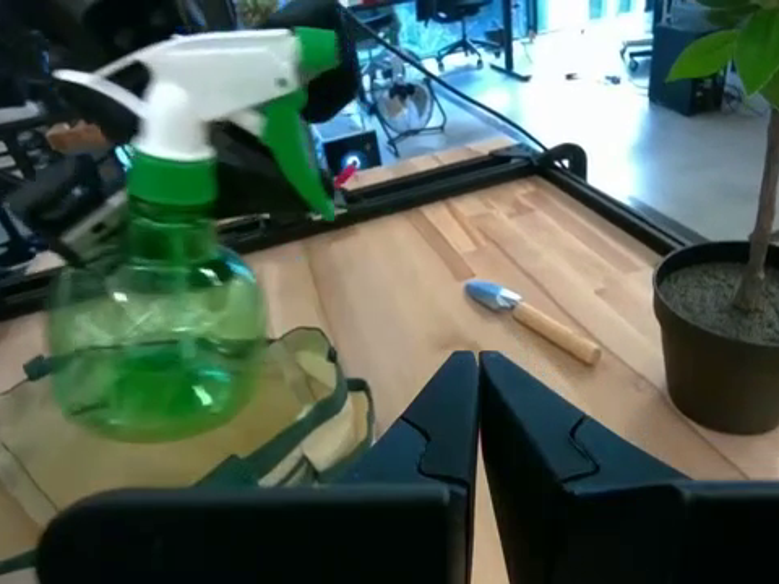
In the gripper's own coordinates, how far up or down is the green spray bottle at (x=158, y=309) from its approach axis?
The TCP, moving up or down in gripper coordinates to center on the green spray bottle at (x=158, y=309), needs to go 0.030 m down.
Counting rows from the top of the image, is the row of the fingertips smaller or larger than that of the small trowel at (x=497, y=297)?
The row number is larger for the fingertips.
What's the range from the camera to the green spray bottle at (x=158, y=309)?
The depth is 0.221 m.
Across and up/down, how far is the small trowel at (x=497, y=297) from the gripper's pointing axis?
The in-plane displacement from the gripper axis to the small trowel at (x=497, y=297) amounts to 0.049 m right and 0.133 m down.
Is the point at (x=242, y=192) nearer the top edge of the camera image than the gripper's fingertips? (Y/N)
Y.
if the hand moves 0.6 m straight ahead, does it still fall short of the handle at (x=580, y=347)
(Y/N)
N
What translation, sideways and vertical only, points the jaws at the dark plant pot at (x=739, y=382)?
Approximately 0.177 m right and 0.112 m down.
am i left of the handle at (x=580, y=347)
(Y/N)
Y
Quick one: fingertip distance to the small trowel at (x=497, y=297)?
The fingertips are 0.409 m from the small trowel at (x=497, y=297).
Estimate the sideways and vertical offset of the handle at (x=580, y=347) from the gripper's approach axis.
In the gripper's own frame, pointing the fingers straight at the handle at (x=580, y=347) calls for a shift of 0.110 m right and 0.146 m down.
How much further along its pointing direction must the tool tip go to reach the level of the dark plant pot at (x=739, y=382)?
About 0.189 m.
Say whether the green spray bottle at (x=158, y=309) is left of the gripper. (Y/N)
Y
